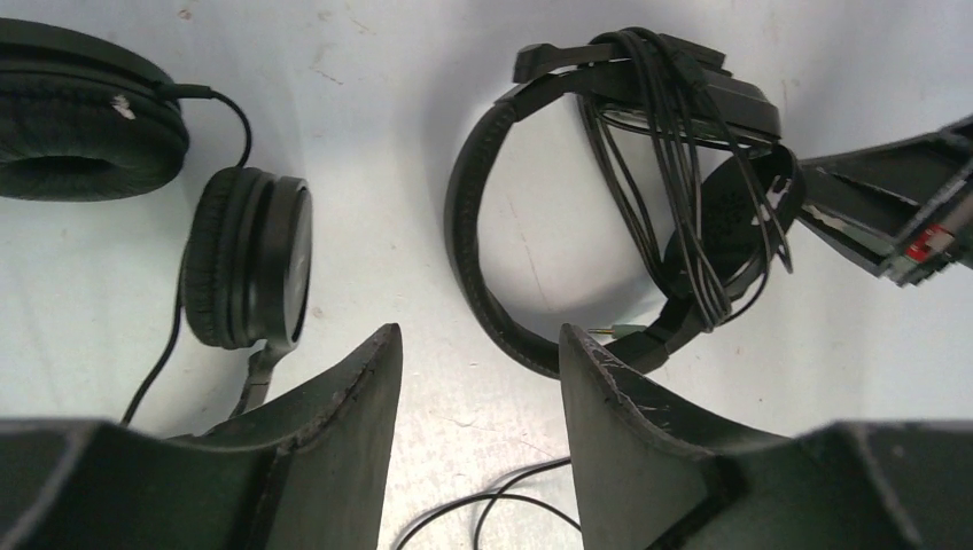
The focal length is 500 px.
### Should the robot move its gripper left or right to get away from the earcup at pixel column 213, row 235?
right

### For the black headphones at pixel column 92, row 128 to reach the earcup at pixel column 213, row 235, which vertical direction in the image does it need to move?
down

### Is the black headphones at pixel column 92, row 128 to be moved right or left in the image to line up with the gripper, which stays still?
right

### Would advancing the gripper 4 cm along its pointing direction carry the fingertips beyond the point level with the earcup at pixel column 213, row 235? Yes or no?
yes

